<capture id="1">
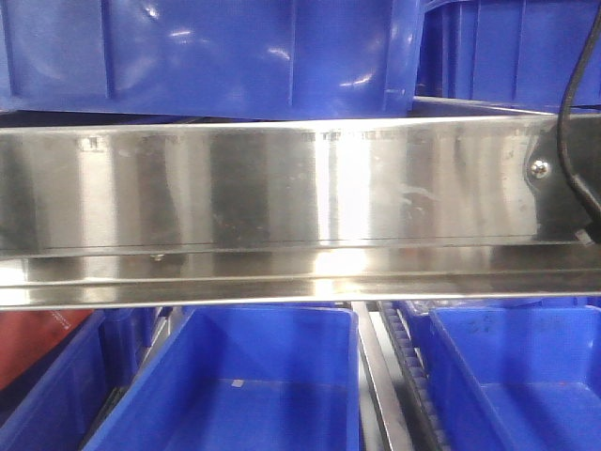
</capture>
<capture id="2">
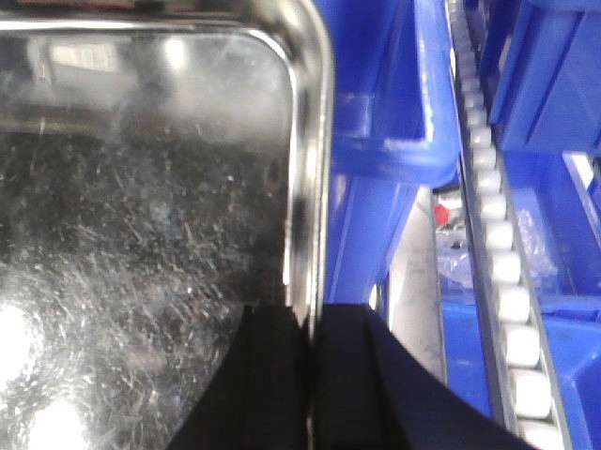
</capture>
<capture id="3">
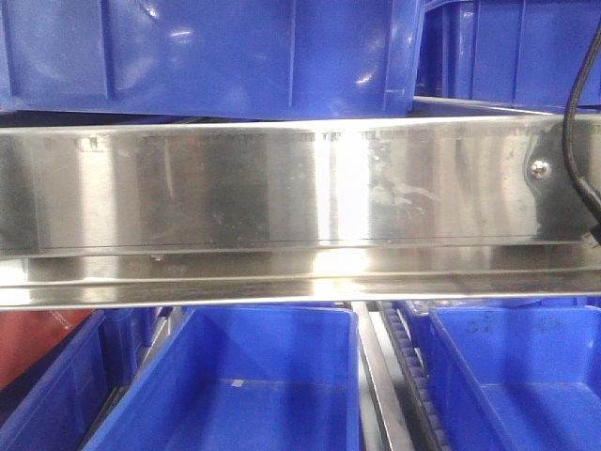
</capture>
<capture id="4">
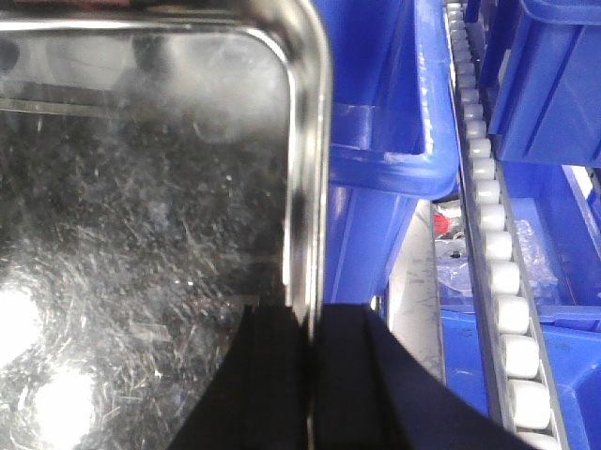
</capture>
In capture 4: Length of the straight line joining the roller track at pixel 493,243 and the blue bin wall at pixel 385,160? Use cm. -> 23.3 cm.
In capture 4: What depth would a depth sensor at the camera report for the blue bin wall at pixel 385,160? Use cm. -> 22.5 cm.
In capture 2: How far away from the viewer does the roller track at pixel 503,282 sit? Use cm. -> 37.4 cm.
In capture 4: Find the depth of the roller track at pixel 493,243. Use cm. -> 41.1 cm.
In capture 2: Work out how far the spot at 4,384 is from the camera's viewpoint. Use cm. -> 16.1 cm.
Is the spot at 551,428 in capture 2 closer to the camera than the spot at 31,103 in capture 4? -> No.
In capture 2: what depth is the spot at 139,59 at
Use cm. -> 18.4 cm.
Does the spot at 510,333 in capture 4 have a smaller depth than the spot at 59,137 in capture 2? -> No.
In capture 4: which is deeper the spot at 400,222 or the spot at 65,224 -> The spot at 400,222.
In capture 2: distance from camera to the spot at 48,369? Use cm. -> 16.2 cm.
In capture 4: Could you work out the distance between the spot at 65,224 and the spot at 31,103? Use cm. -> 4.6 cm.
